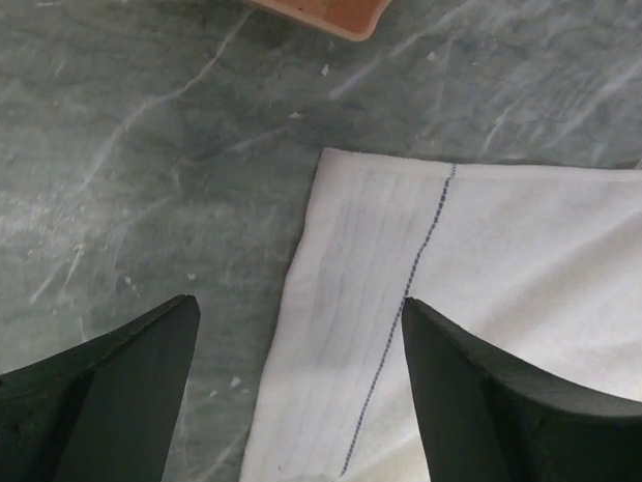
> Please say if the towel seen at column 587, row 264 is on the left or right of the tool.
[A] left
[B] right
B
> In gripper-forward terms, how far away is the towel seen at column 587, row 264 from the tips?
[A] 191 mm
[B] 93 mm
B
